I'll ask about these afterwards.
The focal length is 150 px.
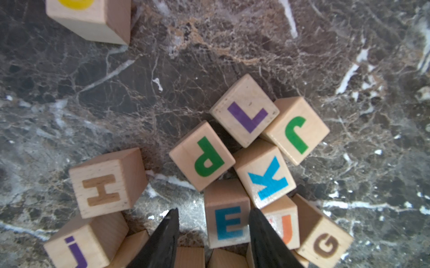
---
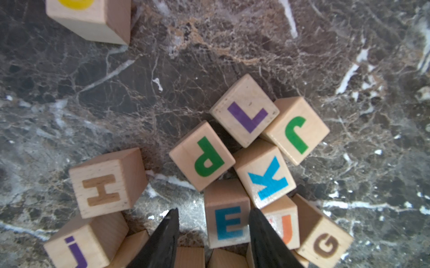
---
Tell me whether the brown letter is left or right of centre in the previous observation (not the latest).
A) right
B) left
B
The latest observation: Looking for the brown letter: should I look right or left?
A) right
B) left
B
